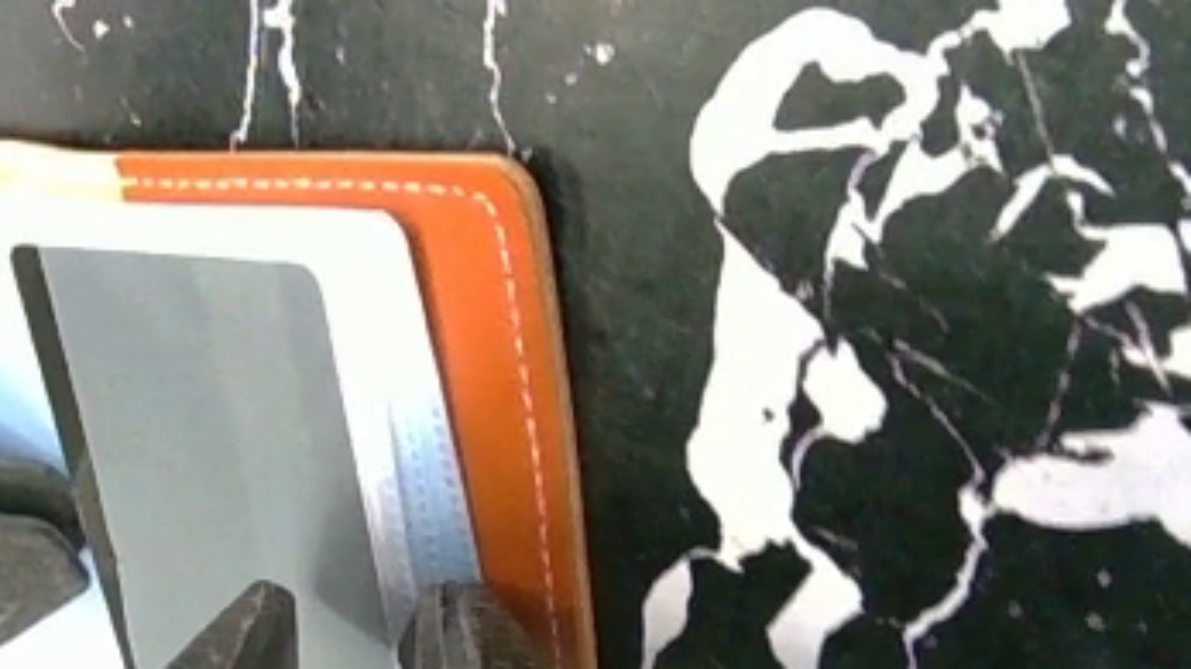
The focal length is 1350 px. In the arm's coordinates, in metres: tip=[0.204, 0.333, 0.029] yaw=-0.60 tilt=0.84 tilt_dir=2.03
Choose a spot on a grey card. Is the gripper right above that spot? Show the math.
Grey card: at (193, 375)
Spot straight below the gripper: (396, 582)
Error right in the picture ~ -0.031 m
Error up in the picture ~ 0.017 m
Picture right, in the arm's axes = (cos(yaw), sin(yaw)) = (cos(-0.60), sin(-0.60)) = (0.825, -0.565)
Picture up, in the arm's axes = (-sin(yaw), cos(yaw)) = (0.565, 0.825)
Move = error right * picture right + error up * picture up = -0.031 * (0.825, -0.565) + 0.017 * (0.565, 0.825) = (-0.016, 0.032) m
Goal = tip + move = (0.204, 0.333) + (-0.016, 0.032) = (0.188, 0.365) m
Length of the move = sqrt((-0.016)**2 + 0.032**2) = 0.036 m
Lined up (within 0.02 m)? 0.036 >= 0.02, so no
